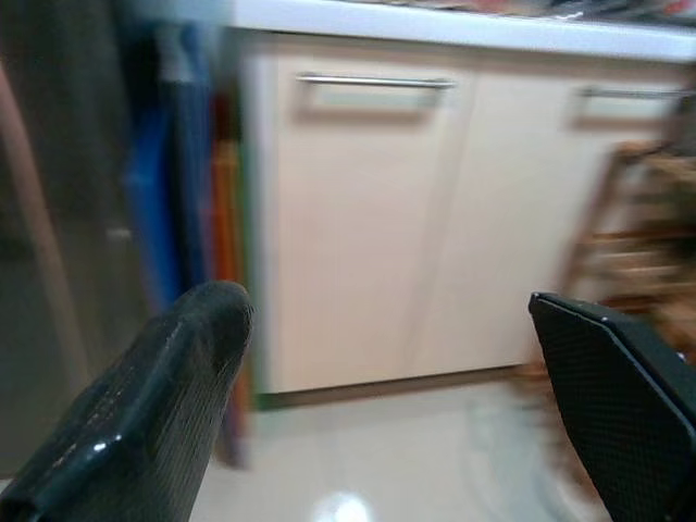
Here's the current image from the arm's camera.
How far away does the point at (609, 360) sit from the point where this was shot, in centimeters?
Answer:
Close to 7.4 centimeters.
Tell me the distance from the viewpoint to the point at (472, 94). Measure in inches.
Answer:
25.4 inches, roughly.
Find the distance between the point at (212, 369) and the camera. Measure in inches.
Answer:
Its depth is about 3.2 inches.
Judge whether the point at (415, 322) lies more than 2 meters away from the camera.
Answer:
No
